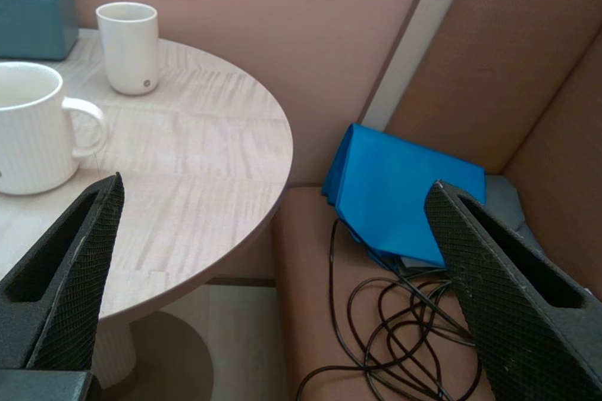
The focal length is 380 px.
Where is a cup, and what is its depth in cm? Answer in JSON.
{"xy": [4, 137], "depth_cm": 31.0}
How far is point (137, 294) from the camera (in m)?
0.293
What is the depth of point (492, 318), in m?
0.086
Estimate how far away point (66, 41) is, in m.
0.567
